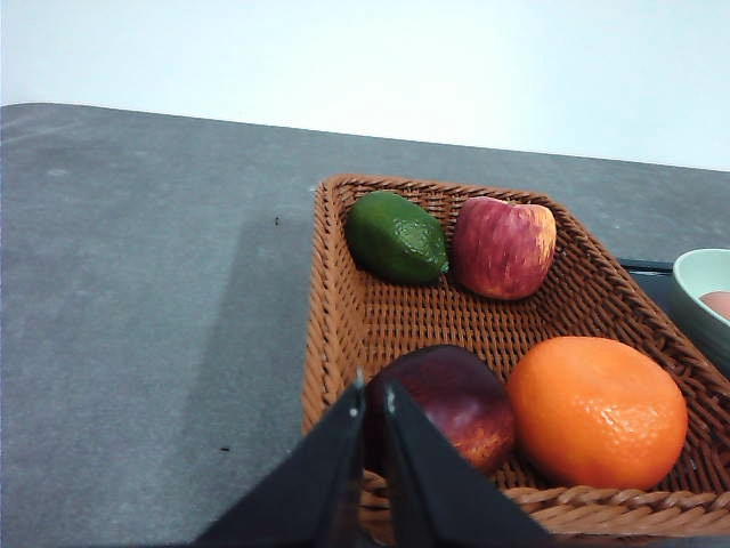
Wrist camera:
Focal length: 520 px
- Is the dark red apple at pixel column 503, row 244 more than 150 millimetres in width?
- no
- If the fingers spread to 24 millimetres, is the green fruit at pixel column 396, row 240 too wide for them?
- yes
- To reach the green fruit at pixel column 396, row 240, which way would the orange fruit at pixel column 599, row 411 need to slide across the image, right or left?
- left
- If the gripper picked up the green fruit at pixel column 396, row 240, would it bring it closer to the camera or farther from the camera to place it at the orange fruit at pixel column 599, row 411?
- closer
